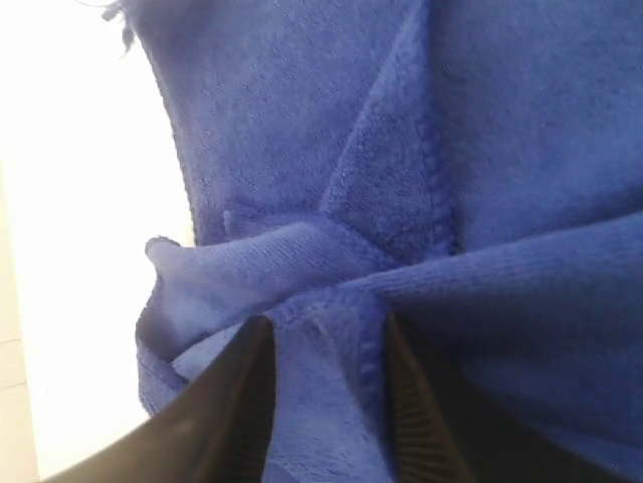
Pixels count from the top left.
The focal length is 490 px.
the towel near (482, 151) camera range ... 4.7 inches
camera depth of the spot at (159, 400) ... 7.5 inches
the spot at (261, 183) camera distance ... 6.8 inches
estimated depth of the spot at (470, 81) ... 4.6 inches
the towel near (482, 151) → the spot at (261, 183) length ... 3.2 inches
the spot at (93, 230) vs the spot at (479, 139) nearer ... the spot at (479, 139)
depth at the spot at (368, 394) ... 4.4 inches
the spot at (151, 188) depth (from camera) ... 9.2 inches
